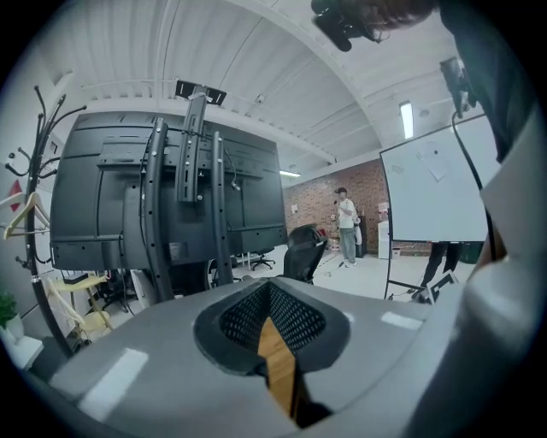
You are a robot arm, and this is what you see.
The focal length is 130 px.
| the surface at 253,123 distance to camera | 1.80 m |
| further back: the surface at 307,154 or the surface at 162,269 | The surface at 307,154 |
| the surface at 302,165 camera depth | 3.60 m |
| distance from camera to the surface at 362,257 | 2.54 m |
